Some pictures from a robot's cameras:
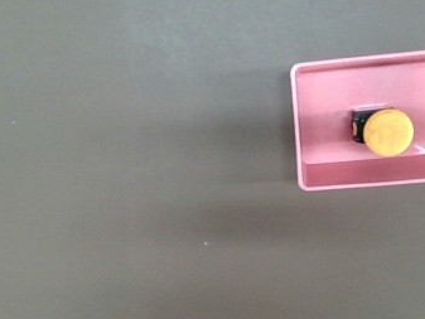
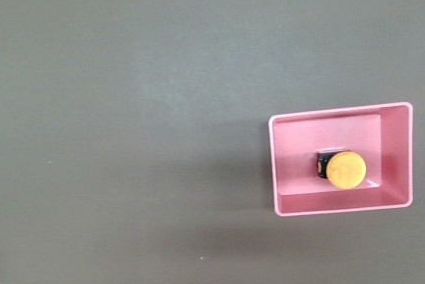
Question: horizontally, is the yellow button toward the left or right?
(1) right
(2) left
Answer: (1) right

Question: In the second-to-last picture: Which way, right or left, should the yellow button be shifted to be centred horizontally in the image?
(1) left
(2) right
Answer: (1) left

